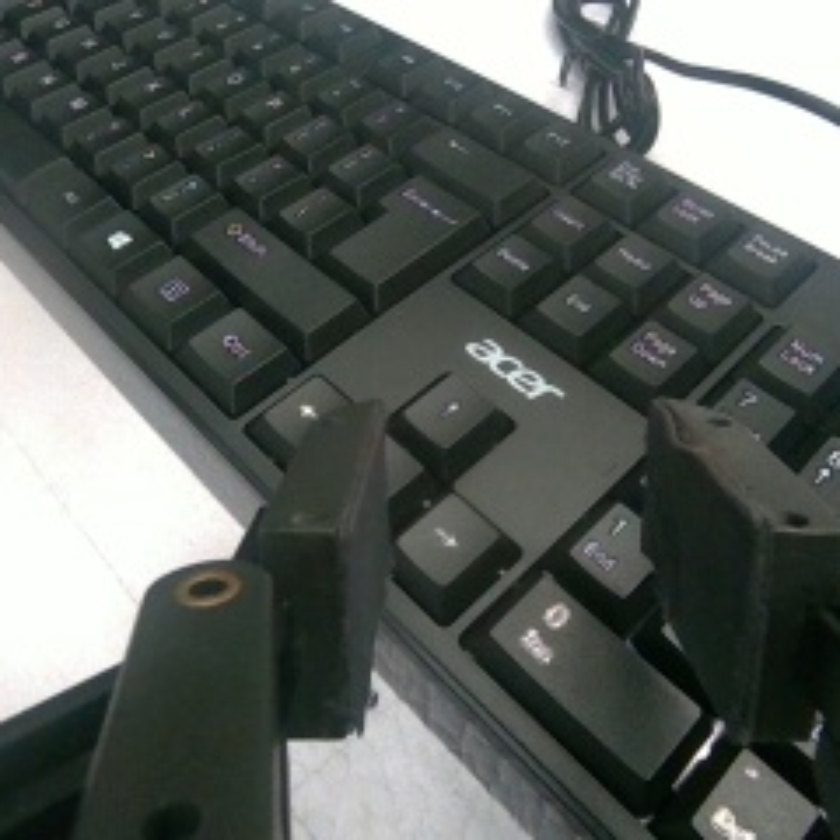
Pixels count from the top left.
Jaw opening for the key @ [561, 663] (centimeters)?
1.7 centimeters.
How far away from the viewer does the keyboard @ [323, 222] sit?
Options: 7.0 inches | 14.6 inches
7.0 inches
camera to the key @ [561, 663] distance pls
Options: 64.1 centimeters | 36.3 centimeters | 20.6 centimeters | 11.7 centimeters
11.7 centimeters
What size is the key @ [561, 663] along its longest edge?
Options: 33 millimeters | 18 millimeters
33 millimeters
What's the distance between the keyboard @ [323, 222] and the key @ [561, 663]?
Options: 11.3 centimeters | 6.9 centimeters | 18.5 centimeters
11.3 centimeters
